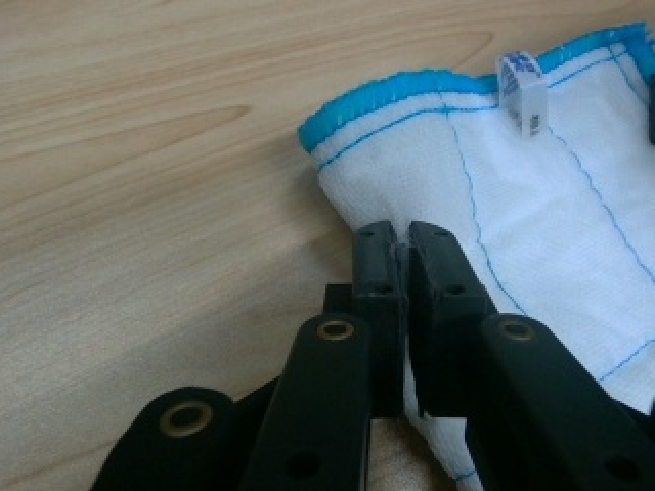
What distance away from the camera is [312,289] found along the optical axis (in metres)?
0.11

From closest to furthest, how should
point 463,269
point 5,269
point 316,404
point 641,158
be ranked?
1. point 316,404
2. point 463,269
3. point 5,269
4. point 641,158

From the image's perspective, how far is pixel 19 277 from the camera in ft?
0.35

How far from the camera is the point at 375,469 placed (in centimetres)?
9.9

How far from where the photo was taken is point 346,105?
0.10 metres

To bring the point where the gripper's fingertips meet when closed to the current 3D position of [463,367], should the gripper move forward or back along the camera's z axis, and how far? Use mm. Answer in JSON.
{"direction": "back", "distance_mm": 38}

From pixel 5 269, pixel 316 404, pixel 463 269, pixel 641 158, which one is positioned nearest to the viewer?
pixel 316 404

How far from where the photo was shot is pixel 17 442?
0.09 meters

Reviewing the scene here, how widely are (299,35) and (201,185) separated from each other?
0.07m

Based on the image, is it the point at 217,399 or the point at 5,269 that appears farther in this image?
the point at 5,269

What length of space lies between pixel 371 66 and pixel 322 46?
1.8 centimetres

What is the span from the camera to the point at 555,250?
0.367ft

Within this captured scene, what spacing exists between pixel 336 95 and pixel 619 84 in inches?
3.62

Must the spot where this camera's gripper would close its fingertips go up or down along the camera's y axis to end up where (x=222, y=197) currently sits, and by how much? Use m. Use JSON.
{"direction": "up", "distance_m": 0.020}

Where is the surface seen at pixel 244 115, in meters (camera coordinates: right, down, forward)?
(-0.024, -0.038, 0.132)

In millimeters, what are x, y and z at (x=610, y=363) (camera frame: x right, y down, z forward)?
(67, 28, 99)

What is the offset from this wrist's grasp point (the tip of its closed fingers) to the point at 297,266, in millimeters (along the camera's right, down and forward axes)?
(-25, -2, 3)

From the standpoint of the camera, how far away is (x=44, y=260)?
0.11 metres

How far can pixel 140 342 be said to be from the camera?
4.07 inches

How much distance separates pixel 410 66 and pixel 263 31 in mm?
50

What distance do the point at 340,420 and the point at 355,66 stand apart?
0.12 meters

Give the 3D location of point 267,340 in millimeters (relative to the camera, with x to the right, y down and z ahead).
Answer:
(-14, 23, 108)

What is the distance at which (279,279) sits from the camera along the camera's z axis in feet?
0.37

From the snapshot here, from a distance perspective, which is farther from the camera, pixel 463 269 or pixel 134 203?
pixel 134 203

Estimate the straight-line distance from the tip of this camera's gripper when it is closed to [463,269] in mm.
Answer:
34
